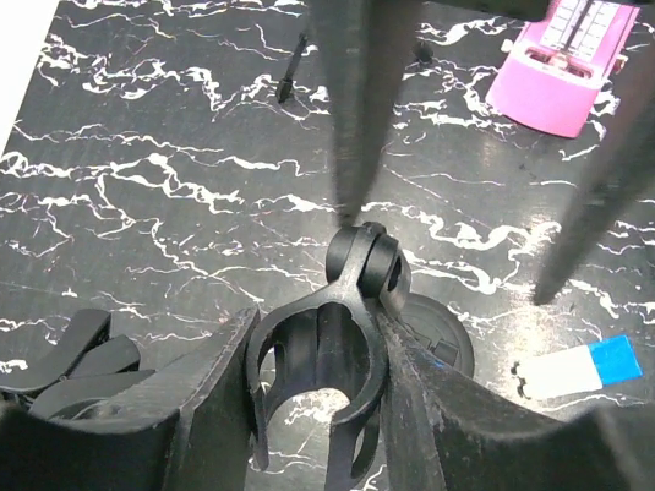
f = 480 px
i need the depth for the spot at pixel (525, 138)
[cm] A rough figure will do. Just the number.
46

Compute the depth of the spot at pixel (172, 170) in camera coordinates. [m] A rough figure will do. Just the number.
0.49

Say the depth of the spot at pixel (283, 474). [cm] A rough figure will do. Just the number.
39

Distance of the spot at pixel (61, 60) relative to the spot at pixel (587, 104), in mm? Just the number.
557

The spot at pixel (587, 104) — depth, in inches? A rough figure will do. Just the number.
16

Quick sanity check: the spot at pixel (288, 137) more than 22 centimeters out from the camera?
Yep

